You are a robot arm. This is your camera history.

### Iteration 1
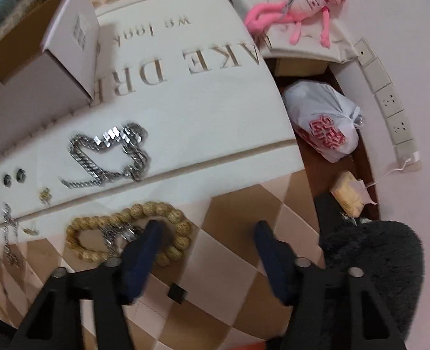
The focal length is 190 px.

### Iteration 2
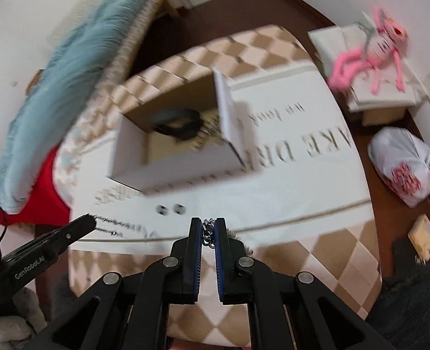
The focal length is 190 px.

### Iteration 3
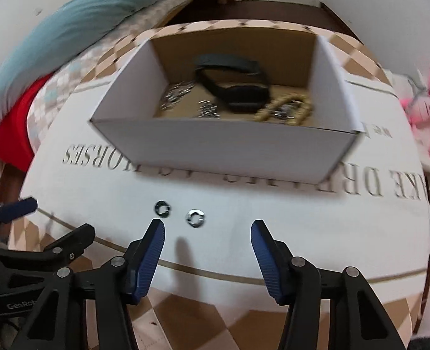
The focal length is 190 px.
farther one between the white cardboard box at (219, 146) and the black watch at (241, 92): The black watch.
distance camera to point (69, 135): 8.9 inches.
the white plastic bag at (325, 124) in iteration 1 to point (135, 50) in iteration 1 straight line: 19.1 inches.
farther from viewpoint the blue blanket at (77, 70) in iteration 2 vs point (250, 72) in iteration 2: The blue blanket at (77, 70) in iteration 2.
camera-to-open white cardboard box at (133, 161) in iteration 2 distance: 11.7 inches.
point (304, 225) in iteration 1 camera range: 5.2 inches.
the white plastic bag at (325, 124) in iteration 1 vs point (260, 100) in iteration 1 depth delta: 12.2 inches.
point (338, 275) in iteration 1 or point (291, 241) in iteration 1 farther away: Point (291, 241) in iteration 1.
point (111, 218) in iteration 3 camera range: 6.2 inches.
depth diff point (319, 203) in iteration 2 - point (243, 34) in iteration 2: -6.0 inches.
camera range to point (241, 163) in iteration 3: 5.3 inches.
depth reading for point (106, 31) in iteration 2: 20.9 inches.
